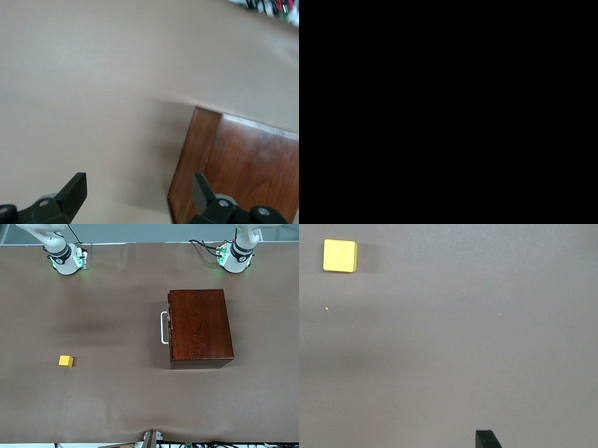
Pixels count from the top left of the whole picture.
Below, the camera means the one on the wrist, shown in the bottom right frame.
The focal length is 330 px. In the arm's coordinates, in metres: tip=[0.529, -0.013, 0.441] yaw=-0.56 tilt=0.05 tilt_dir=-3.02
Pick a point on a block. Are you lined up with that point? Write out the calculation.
Block: at (339, 255)
Where the gripper would land: (402, 312)
Gap right in the picture ≈ -0.098 m
Gap up in the picture ≈ 0.102 m
Picture right, in the arm's axes = (cos(yaw), sin(yaw)) = (cos(-0.56), sin(-0.56)) = (0.847, -0.531)
Picture up, in the arm's axes = (-sin(yaw), cos(yaw)) = (0.531, 0.847)
Move = gap right × picture right + gap up × picture up = -0.098 × (0.847, -0.531) + 0.102 × (0.531, 0.847) = (-0.029, 0.138) m
Target = tip + move = (0.529, -0.013) + (-0.029, 0.138) = (0.500, 0.125) m
Length of the move = √((-0.029)² + 0.138²) = 0.141 m
Lined up (within 0.02 m)? 0.141 ≥ 0.02, so no
